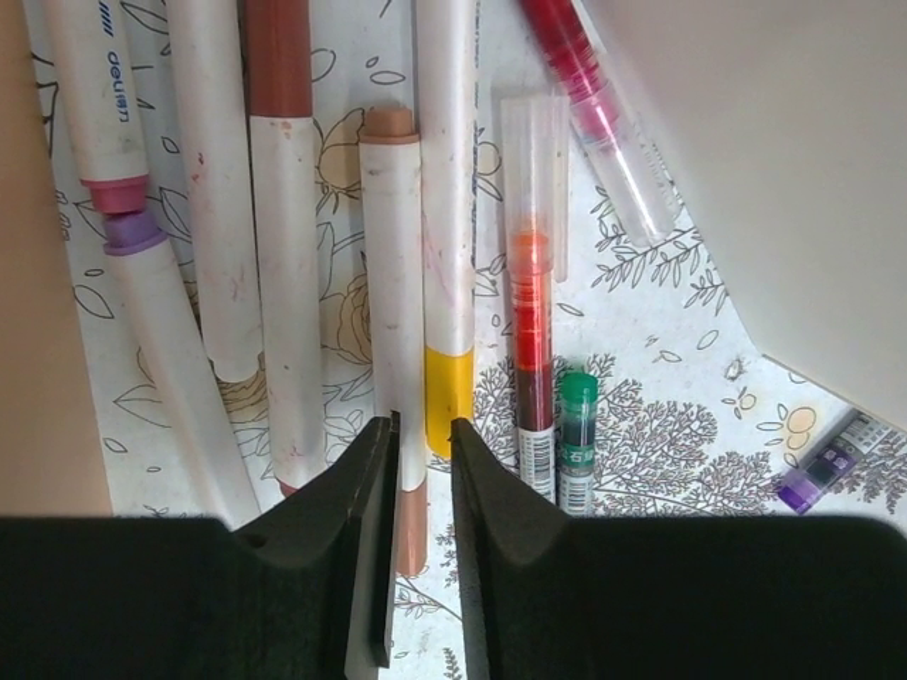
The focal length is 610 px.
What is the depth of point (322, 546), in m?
0.069
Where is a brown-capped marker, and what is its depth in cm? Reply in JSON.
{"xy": [393, 255], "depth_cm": 13.7}
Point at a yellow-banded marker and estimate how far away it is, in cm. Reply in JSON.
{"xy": [447, 397], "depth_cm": 15.1}
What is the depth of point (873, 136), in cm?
8.8
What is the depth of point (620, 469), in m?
0.187
